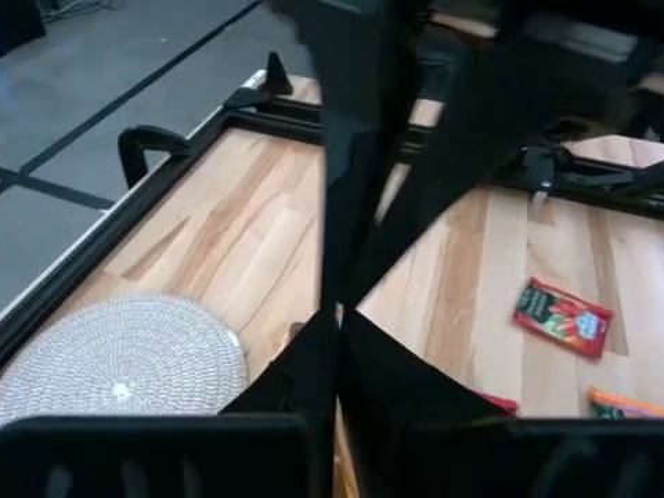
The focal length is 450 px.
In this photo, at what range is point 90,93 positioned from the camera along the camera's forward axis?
223.7 centimetres

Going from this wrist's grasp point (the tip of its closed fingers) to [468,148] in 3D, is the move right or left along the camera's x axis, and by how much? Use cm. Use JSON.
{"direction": "right", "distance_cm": 2.6}

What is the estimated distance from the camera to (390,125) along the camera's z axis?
0.354 feet

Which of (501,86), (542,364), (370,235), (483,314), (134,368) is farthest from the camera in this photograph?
(483,314)

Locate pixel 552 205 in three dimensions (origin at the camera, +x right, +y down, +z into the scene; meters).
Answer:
(0.256, -0.051, 0.542)

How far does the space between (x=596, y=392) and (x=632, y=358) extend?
56 millimetres

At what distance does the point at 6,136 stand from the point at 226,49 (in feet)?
4.370

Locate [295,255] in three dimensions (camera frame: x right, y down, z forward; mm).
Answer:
(-38, 6, 457)

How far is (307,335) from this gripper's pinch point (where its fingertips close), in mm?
23

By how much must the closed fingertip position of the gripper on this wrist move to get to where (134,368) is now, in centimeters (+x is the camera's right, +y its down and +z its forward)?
(-15.9, 7.6, 23.5)

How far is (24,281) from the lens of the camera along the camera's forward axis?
4.565ft

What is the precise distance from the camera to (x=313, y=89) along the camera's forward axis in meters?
0.703

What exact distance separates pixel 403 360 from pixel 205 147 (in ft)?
1.788

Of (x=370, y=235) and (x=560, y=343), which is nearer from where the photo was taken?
(x=370, y=235)

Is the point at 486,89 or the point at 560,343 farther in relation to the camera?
the point at 560,343

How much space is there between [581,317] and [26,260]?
1.640m

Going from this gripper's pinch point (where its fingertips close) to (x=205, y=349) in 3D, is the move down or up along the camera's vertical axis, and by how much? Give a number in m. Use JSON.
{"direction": "down", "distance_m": 0.063}

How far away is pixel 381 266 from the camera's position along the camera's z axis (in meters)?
0.111

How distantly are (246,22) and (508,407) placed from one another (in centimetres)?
320.2

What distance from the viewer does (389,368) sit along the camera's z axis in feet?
0.244

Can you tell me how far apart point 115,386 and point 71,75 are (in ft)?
8.653

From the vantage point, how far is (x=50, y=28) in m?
2.824

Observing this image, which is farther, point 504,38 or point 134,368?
point 134,368

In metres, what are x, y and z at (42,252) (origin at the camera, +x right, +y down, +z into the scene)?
(-1.013, 0.012, 1.484)

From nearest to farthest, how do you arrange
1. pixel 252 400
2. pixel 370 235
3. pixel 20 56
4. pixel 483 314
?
pixel 252 400 < pixel 370 235 < pixel 483 314 < pixel 20 56

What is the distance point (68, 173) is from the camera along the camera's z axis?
70.01 inches

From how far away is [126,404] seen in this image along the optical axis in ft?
1.063
